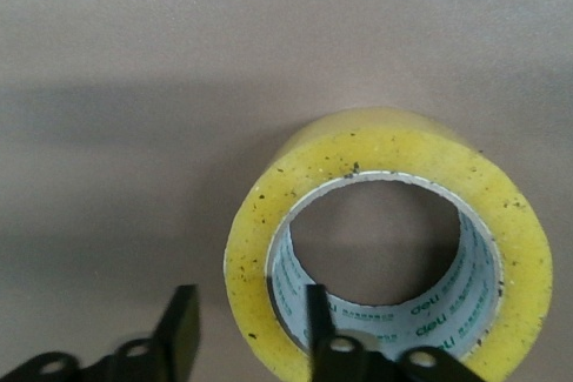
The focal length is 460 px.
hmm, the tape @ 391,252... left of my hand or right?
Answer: right
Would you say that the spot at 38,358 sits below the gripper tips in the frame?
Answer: yes
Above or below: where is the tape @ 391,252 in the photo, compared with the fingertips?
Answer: above
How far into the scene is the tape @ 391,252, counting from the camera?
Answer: 20.1 cm
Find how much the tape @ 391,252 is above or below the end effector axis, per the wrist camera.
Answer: up: 0.6 cm
